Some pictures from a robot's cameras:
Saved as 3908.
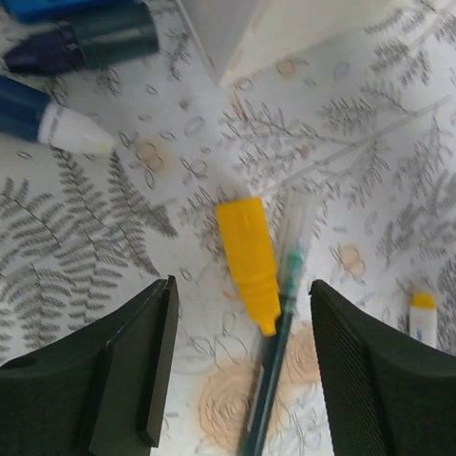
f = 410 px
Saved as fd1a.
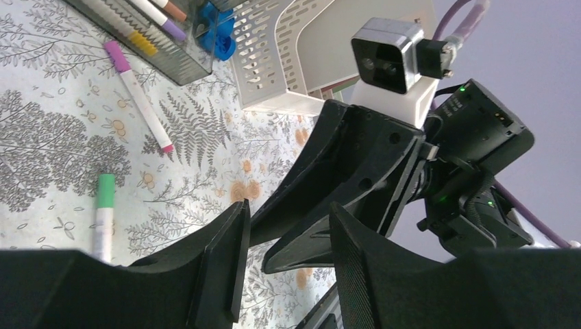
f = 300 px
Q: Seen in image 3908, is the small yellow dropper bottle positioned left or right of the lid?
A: right
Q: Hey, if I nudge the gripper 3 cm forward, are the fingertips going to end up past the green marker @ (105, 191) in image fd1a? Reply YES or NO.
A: NO
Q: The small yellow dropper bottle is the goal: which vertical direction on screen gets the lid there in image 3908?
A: down
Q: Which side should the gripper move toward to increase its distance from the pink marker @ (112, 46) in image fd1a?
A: right
